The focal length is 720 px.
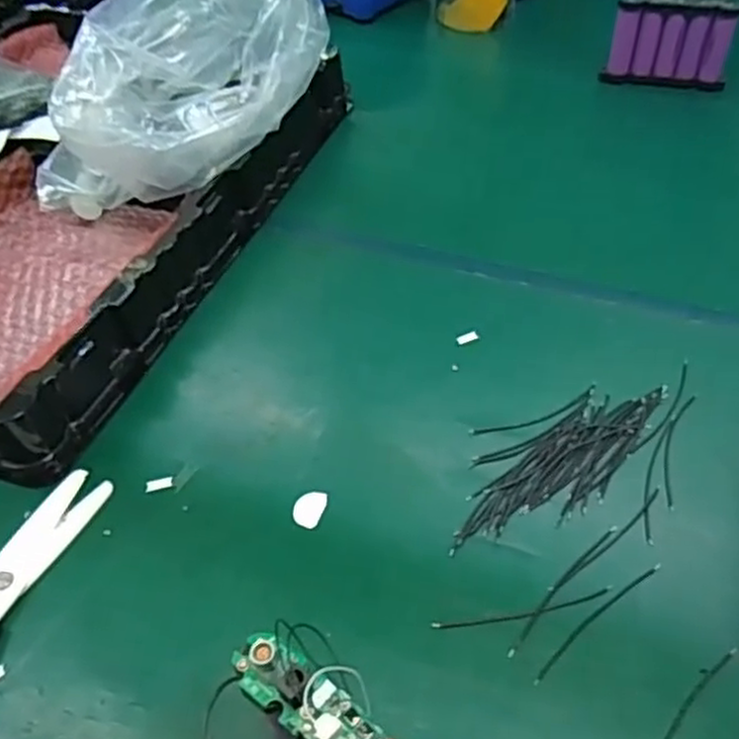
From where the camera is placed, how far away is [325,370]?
0.500 metres

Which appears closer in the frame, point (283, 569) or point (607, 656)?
point (607, 656)

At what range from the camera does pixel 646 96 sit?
0.763 meters

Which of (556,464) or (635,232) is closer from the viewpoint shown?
(556,464)

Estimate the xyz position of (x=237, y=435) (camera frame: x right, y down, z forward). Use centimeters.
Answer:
(-8.2, 4.3, 46.1)

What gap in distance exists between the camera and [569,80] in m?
0.794

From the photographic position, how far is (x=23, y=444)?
429mm

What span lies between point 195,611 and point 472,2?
0.745 meters

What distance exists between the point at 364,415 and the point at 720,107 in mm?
548

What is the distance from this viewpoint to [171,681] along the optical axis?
1.154 feet

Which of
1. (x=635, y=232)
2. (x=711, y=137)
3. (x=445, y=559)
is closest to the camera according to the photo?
(x=445, y=559)

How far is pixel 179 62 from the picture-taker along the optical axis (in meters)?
0.574

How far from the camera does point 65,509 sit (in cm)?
42.5

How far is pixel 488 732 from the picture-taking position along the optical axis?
32.6 cm

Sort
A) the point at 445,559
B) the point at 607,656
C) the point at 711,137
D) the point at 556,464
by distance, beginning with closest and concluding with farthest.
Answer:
1. the point at 607,656
2. the point at 445,559
3. the point at 556,464
4. the point at 711,137

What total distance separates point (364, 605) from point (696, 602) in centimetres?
17.6

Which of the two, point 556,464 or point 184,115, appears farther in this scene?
point 184,115

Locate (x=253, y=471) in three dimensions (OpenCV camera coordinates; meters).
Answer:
(-0.070, 0.062, 0.441)

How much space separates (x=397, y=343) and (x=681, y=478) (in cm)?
20.9

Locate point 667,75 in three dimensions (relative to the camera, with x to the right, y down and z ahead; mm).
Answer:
(308, -302, 750)

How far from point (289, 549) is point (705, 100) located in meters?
0.649

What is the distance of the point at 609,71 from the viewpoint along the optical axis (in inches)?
29.98

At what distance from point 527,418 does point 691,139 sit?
0.441 m
